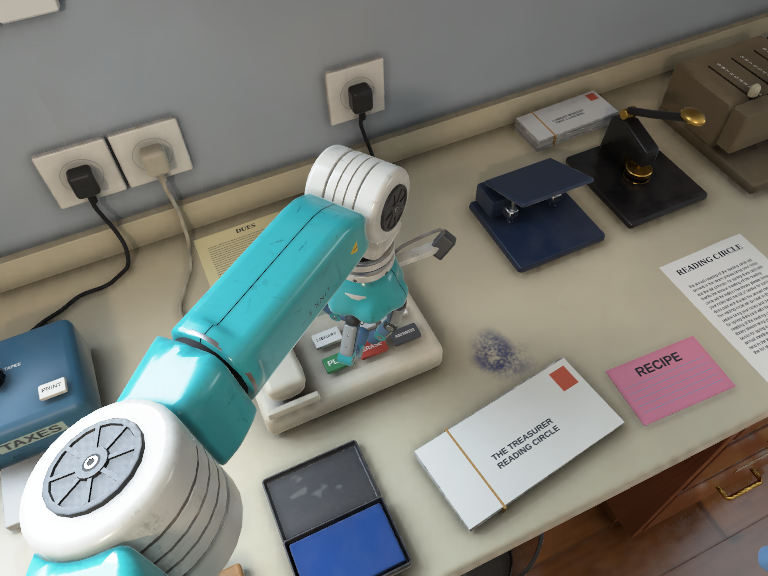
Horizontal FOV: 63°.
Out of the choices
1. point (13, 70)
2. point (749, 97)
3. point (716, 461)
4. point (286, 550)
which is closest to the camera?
point (286, 550)

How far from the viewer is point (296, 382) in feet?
2.211

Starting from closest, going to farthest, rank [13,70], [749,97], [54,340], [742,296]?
[13,70] → [54,340] → [742,296] → [749,97]

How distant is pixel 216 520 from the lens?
354mm

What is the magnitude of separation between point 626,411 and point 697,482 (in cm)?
53.0

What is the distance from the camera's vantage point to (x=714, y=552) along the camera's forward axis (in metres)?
1.375

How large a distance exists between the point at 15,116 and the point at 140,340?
0.293 meters

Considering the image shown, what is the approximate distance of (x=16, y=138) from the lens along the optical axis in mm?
718

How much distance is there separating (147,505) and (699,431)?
2.010 feet

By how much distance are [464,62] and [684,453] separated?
0.597 metres

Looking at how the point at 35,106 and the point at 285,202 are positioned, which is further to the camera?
the point at 285,202

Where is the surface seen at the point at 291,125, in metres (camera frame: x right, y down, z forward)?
(-0.128, -0.224, 0.867)

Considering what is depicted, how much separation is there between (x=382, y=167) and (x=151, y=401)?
25.1cm

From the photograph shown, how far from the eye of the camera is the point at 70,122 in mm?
731

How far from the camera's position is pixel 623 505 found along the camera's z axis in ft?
4.292

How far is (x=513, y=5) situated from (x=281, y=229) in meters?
0.600

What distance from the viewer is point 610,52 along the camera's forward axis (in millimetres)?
1033

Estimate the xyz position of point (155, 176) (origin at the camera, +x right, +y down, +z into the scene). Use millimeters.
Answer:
(-289, -141, 795)

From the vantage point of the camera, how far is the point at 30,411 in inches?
26.01

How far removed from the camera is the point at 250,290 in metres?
0.432

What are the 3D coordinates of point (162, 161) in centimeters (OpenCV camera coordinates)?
(-27.5, -15.7, 78.2)

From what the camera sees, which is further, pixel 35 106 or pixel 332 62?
pixel 332 62

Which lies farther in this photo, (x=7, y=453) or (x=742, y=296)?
(x=742, y=296)
